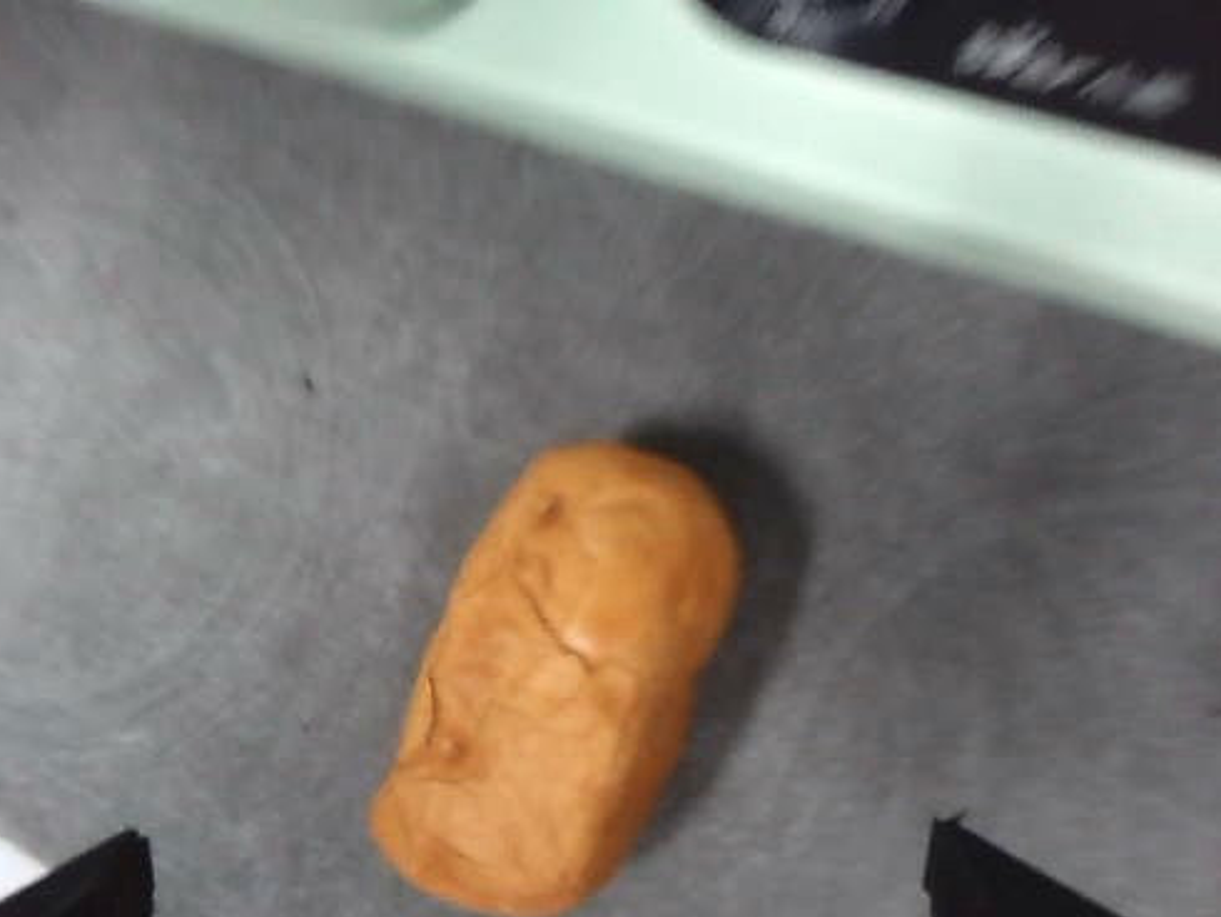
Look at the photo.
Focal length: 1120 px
Operator: I'm about to grab the potato at pixel (561,681). How wide is it?
Robot: Around 5.0 cm.
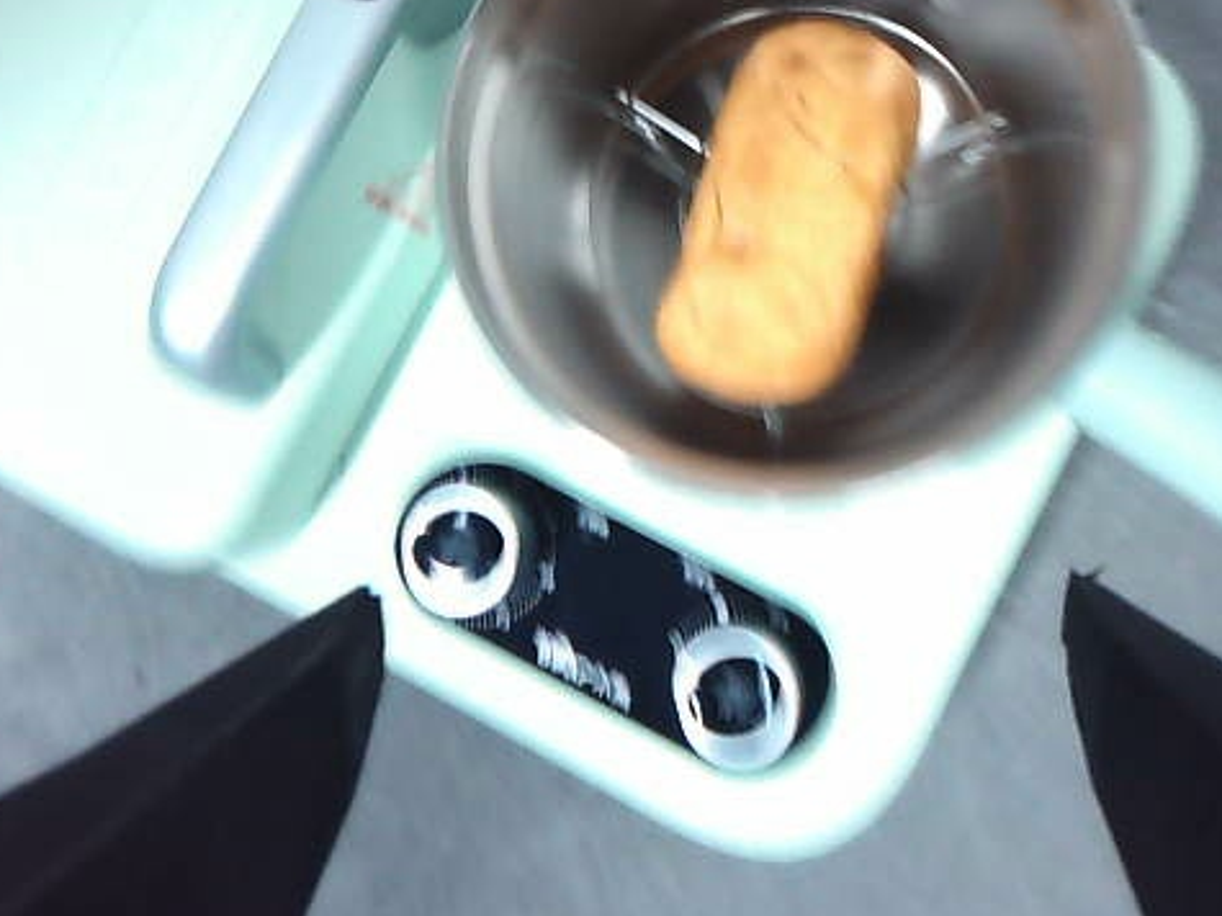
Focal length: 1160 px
Operator: I'm about to grab the orange-brown potato at pixel (793,209). How wide is it?
Robot: Around 4.4 cm.
